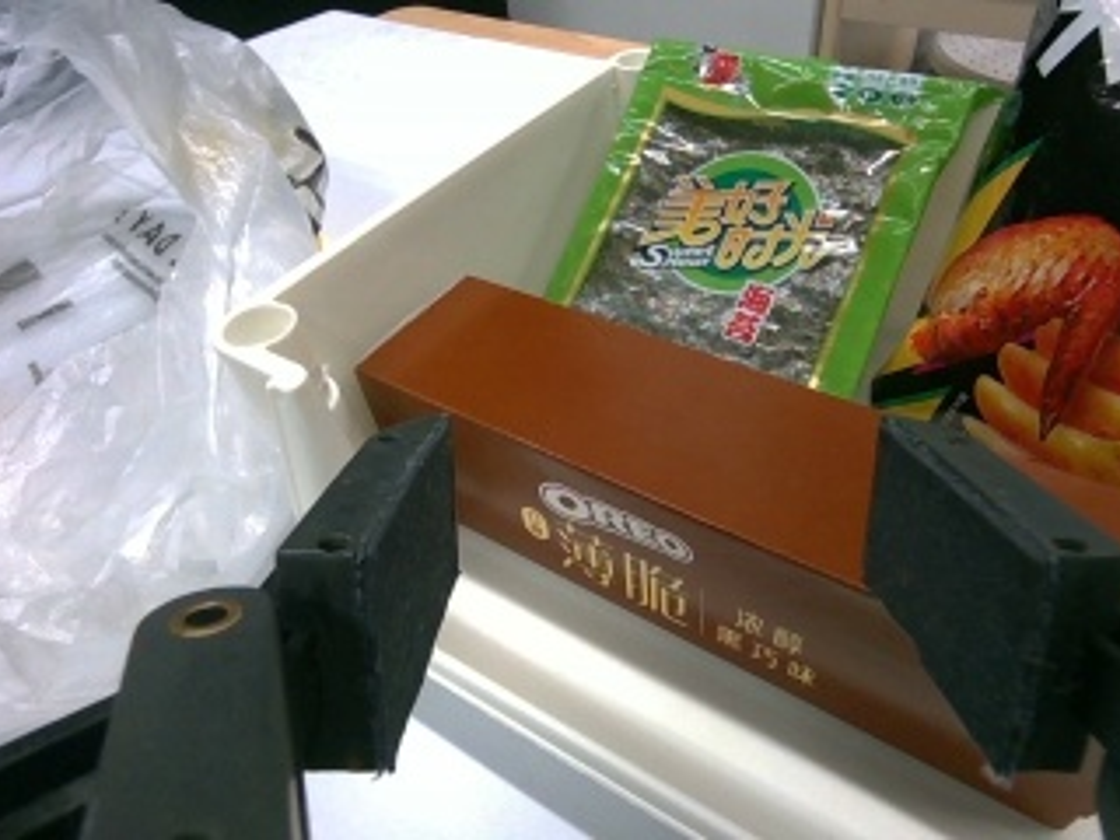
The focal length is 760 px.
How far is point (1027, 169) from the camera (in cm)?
17.1
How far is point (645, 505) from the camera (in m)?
0.161
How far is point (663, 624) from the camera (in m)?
0.189
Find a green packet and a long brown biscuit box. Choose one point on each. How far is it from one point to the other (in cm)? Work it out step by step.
Green packet: at (754, 211), depth ≈ 23.6 cm
Long brown biscuit box: at (666, 474), depth ≈ 16.3 cm
Offset in the image plane ≈ 8.3 cm
Depth offset = 23.6 - 16.3 = 7.3 cm
Distance = sqrt(offset in the image plane^2 + depth offset^2) = sqrt(8.3^2 + 7.3^2) = 11.1 cm
